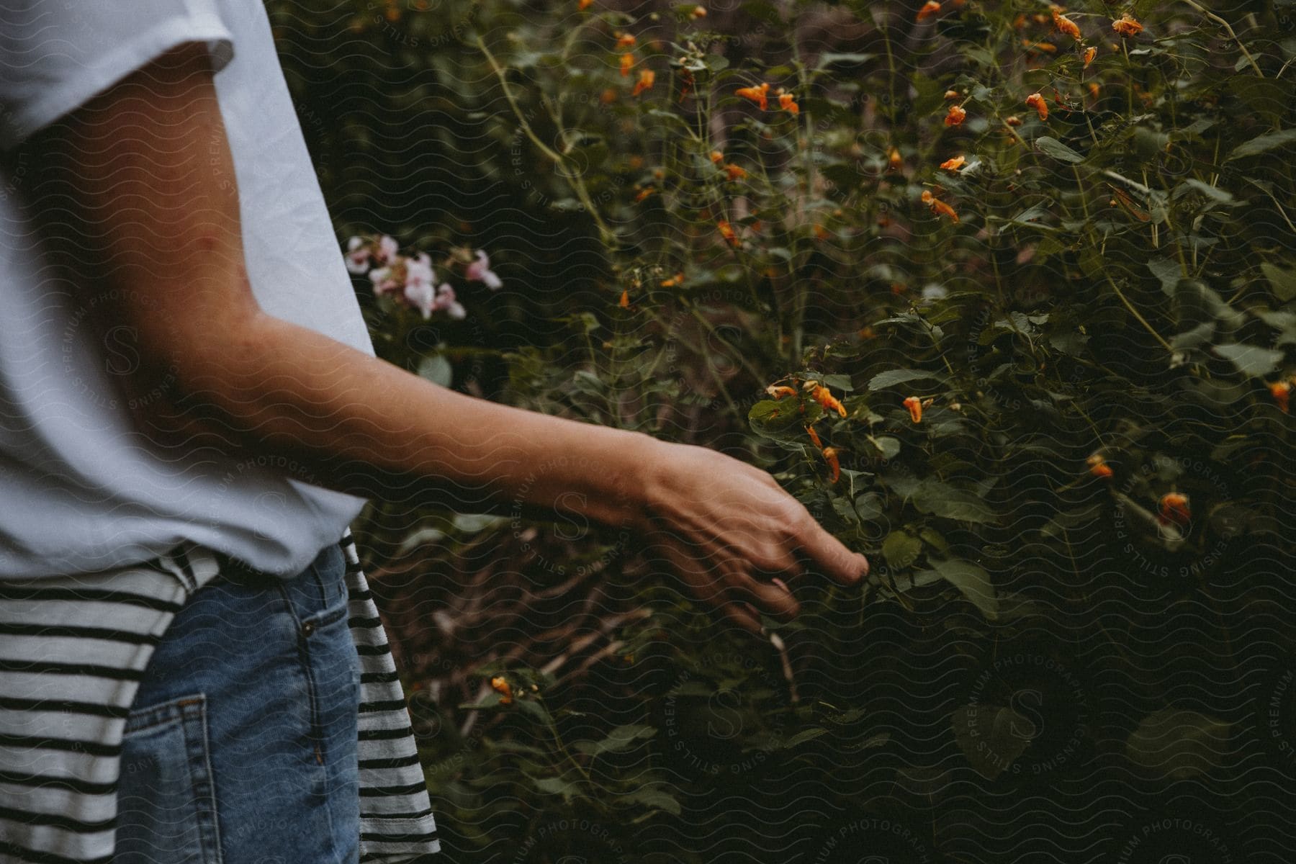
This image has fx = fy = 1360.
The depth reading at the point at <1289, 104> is 30 inches.
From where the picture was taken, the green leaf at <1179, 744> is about 31 inches away.
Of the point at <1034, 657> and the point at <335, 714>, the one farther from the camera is the point at <1034, 657>.
